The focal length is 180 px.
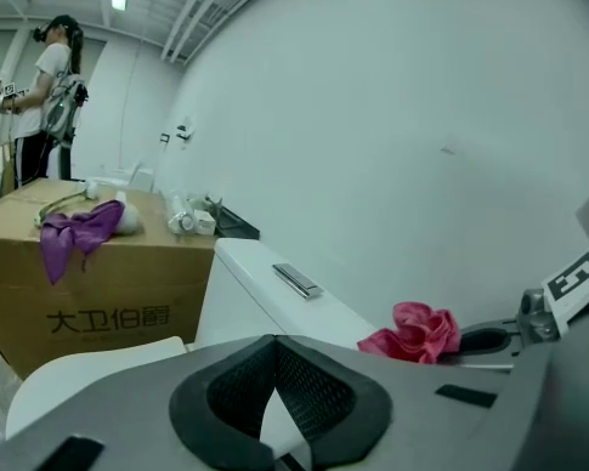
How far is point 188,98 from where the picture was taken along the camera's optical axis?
1.606 meters

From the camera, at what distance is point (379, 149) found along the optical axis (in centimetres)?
37.2

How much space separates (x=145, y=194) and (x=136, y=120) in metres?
3.148

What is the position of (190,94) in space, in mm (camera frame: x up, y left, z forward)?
(1648, 1137, 1607)

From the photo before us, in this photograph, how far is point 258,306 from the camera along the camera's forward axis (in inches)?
9.86

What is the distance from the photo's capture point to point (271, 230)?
566mm

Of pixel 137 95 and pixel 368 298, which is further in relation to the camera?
pixel 137 95

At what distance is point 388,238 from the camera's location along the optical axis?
35.3cm

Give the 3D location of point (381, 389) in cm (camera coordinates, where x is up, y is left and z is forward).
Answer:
(-5.0, -3.0, 4.7)

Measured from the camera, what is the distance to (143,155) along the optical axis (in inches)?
99.60

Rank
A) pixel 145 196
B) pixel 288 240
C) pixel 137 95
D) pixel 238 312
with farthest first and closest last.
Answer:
pixel 137 95
pixel 145 196
pixel 288 240
pixel 238 312

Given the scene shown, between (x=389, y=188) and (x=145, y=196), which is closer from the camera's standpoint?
(x=389, y=188)

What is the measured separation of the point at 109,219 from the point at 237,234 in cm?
38.5

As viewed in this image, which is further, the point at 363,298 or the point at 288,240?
the point at 288,240

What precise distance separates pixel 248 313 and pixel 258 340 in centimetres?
18.3

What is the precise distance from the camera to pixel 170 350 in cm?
33.0

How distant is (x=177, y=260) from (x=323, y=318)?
0.383 m

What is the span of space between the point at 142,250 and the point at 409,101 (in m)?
0.682

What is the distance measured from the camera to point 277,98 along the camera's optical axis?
1.996ft

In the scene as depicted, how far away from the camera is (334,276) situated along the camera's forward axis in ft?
1.375

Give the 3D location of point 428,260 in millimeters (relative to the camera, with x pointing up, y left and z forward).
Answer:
(-42, -245, 300)

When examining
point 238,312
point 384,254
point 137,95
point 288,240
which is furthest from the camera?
point 137,95

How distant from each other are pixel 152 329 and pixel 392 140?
2.613ft
